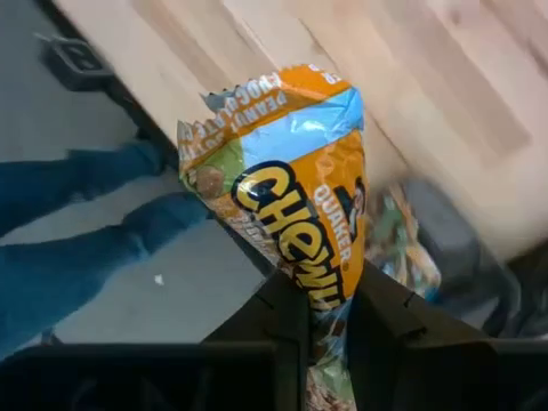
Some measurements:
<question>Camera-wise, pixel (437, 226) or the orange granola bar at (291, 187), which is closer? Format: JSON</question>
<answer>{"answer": "orange granola bar at (291, 187)"}</answer>
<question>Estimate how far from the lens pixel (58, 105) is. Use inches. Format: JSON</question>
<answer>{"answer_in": 58.6}</answer>
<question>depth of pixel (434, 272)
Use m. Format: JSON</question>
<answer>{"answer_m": 0.334}</answer>
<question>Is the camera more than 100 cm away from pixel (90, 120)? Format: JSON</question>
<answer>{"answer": true}</answer>
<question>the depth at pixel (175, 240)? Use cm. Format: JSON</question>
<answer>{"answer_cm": 114.3}</answer>
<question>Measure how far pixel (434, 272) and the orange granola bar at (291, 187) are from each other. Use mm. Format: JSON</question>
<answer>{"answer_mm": 309}</answer>
